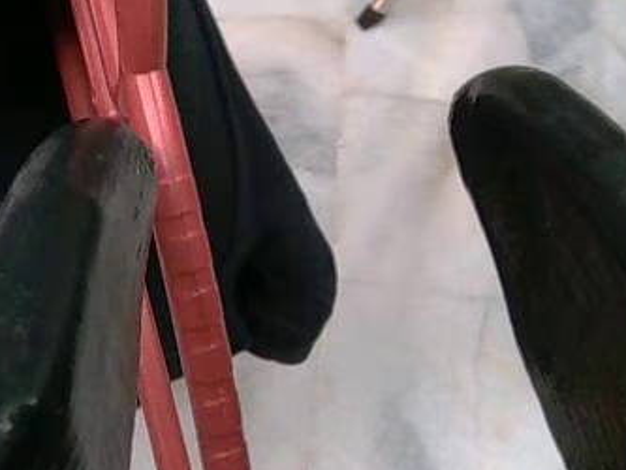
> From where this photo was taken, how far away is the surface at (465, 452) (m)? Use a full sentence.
The z-distance from the camera to the surface at (465, 452) is 0.771 meters.
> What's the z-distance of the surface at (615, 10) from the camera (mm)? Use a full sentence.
Relative to the camera, the surface at (615, 10) sits at a depth of 922 millimeters.
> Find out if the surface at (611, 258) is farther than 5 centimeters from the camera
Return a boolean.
true
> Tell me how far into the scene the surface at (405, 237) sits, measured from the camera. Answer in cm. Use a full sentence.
The surface at (405, 237) sits 85.6 centimeters from the camera.
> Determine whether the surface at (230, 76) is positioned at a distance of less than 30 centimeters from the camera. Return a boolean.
true
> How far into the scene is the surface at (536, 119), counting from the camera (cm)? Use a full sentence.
The surface at (536, 119) appears at a camera distance of 8.4 centimeters.
